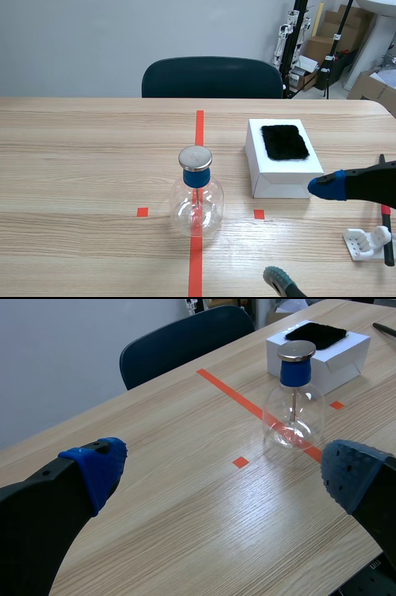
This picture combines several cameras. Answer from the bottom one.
Which is the more faraway one, pixel x=212, y=431 or the flask @ x=295, y=406?
pixel x=212, y=431
Estimate the real-world distance between the flask @ x=295, y=406 and pixel x=289, y=455.
~8.6 centimetres
Which would the camera see as farther away: pixel x=18, y=561 or pixel x=193, y=523?
pixel x=193, y=523
I'm wondering how far pixel x=354, y=523 is from pixel x=237, y=480.
~16.1 centimetres
Between pixel x=212, y=431 and pixel x=261, y=525, what's the distance?
~20.6 centimetres
